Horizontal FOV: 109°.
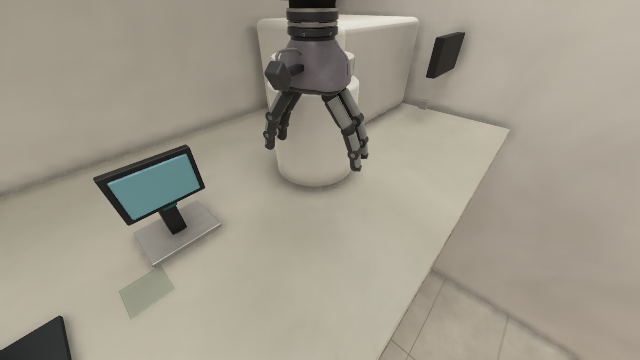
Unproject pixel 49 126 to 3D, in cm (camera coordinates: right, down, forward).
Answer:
(-61.8, -12.2, 52.9)

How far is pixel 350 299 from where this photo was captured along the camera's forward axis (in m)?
0.336

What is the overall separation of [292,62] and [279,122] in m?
0.127

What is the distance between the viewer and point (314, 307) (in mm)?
327

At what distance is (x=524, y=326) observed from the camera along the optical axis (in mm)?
1114

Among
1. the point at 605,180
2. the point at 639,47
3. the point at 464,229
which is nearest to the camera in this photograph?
the point at 639,47

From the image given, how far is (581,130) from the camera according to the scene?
690mm

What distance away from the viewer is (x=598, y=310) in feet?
2.869

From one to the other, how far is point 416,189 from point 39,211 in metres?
0.806

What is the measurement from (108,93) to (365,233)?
0.707 metres

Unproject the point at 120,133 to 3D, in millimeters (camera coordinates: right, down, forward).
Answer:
(-543, -127, 630)

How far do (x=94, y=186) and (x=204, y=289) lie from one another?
0.433 metres

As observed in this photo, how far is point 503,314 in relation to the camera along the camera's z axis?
115.7 centimetres

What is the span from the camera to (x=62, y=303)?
1.091 ft

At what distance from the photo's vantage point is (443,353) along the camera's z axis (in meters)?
1.030

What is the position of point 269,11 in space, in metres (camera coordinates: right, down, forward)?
(-0.174, -0.580, 0.796)

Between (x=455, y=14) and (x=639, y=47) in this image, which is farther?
(x=455, y=14)

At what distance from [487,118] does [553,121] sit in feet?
0.565

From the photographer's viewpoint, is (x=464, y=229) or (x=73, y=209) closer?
(x=73, y=209)

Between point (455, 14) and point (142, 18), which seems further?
point (455, 14)

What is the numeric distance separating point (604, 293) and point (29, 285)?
157.1cm

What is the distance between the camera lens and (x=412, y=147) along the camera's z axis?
0.684 meters

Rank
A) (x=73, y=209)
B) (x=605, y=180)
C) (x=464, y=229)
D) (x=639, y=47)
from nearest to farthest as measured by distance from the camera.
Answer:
(x=73, y=209) → (x=639, y=47) → (x=605, y=180) → (x=464, y=229)
